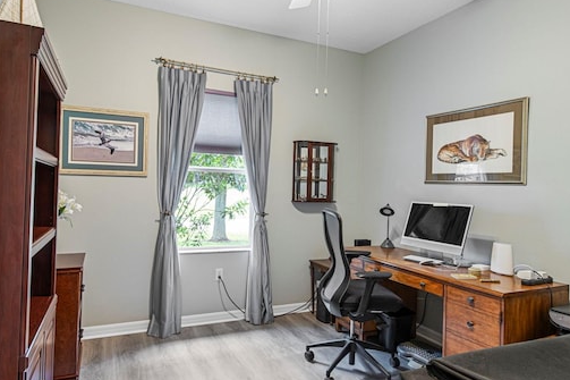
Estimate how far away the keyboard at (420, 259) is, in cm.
277.6
